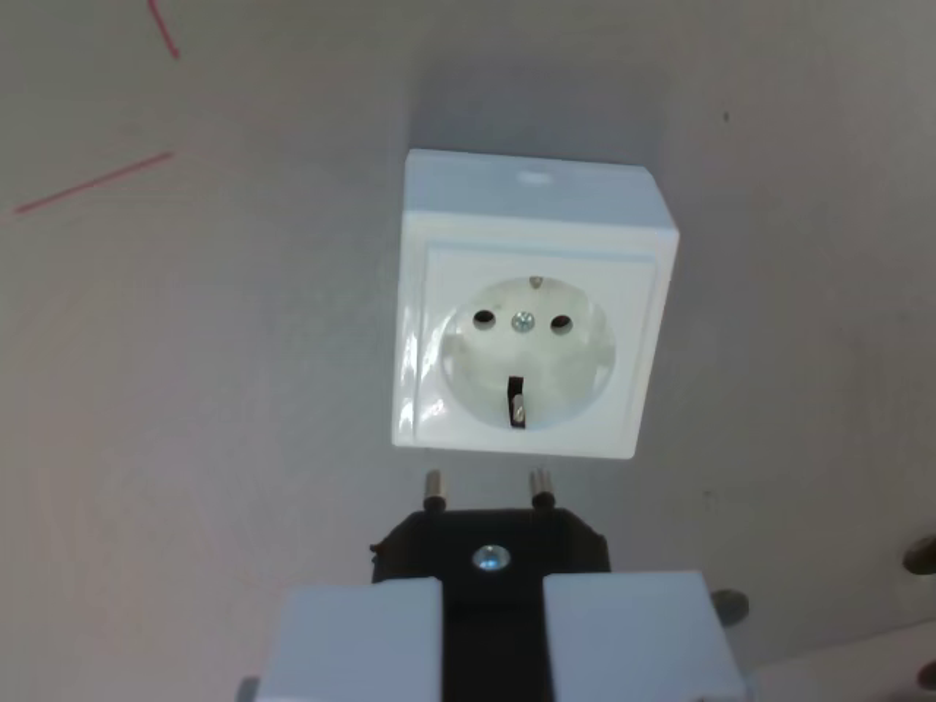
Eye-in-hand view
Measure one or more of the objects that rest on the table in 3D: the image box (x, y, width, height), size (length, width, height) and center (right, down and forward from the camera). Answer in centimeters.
white power socket: [392, 151, 287, 307]; [5.8, 5.7, 5.0]; [1.3, -1.4, 22.0] cm

